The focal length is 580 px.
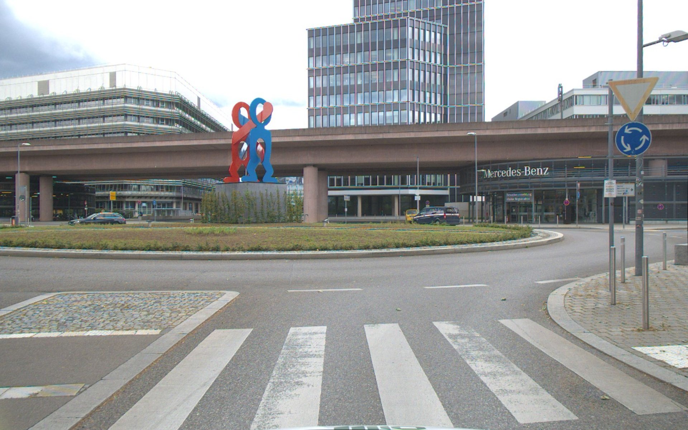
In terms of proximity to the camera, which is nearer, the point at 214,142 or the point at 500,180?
the point at 500,180

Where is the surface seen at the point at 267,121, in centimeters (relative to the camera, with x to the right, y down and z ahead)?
(-511, -538, 3613)

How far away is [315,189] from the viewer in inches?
3143

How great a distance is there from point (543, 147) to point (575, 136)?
4.01m

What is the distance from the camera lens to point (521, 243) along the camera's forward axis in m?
23.4

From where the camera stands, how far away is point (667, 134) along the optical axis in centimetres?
6842

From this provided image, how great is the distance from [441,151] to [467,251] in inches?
2181

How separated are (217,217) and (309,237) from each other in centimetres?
1403

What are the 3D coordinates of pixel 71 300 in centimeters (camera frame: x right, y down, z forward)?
(-486, 148, 1010)

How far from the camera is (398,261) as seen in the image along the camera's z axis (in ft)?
58.5

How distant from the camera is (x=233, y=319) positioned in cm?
824

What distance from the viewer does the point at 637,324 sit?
25.4ft

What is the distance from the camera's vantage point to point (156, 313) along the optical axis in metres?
8.52

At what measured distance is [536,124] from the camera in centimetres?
6865

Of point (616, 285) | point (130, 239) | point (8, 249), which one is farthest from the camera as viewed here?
point (130, 239)

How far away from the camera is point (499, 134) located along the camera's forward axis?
69.8 metres

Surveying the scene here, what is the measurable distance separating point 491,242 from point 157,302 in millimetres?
16971

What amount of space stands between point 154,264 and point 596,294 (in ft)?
39.7

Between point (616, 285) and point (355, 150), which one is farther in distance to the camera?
point (355, 150)

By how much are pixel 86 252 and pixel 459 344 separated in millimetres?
14903

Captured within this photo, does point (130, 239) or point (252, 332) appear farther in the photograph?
point (130, 239)

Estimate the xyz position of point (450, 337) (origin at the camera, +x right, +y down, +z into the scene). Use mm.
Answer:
(1234, 1475, 7094)

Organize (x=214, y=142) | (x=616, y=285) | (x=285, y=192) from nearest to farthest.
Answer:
(x=616, y=285) → (x=285, y=192) → (x=214, y=142)
